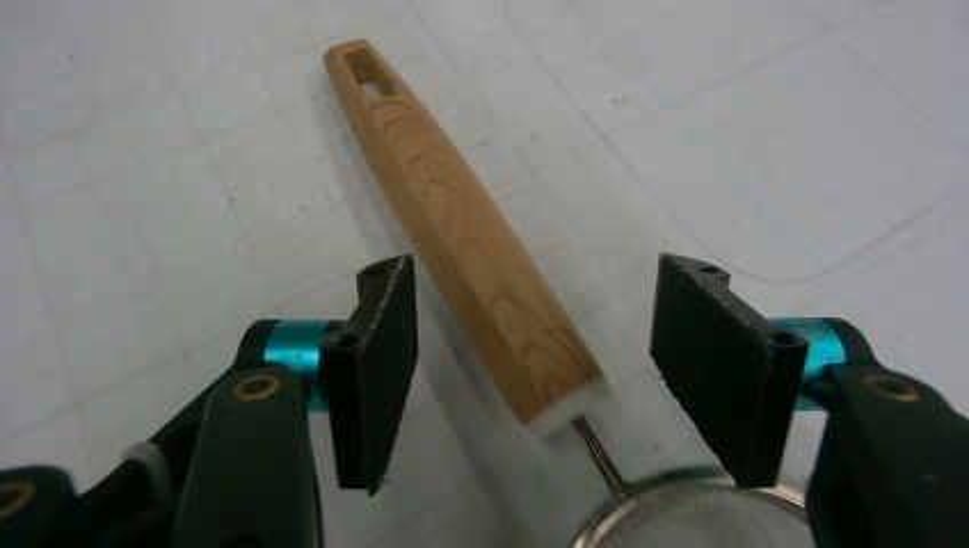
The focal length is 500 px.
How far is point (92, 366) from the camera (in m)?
0.12
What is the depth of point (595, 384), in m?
0.10
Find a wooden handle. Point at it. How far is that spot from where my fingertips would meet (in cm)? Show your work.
Where the fingertips would meet: pixel (523, 302), depth ≈ 11.2 cm
Wooden handle: pixel (506, 307), depth ≈ 10.7 cm
Forward = object depth - fingertip depth = 10.7 - 11.2 = -0.5 cm
Right of the fingertips ≈ -0.4 cm
Down from the fingertips ≈ 0.1 cm
Distance = √(forward² + right² + down²) = √((-0.5)² + (-0.4)² + 0.1²) = 0.6 cm
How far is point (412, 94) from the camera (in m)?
0.14
